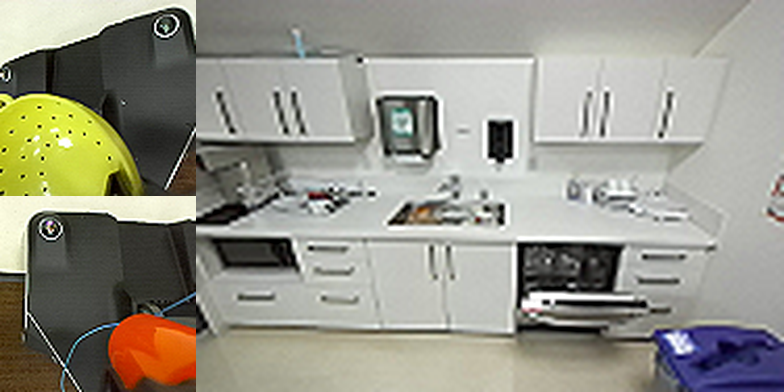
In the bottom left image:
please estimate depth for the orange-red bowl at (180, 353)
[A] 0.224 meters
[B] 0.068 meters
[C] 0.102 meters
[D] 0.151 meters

D

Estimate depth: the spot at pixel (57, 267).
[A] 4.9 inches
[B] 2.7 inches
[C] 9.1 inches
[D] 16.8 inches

D

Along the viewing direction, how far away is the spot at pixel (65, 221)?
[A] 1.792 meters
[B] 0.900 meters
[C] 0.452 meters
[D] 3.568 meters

C

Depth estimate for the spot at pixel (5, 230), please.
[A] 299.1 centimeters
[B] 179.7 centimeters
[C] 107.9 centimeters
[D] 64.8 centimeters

D

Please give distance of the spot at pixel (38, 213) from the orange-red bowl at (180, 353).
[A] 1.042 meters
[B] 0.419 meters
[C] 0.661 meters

B

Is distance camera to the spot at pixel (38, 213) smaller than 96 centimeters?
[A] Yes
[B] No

A

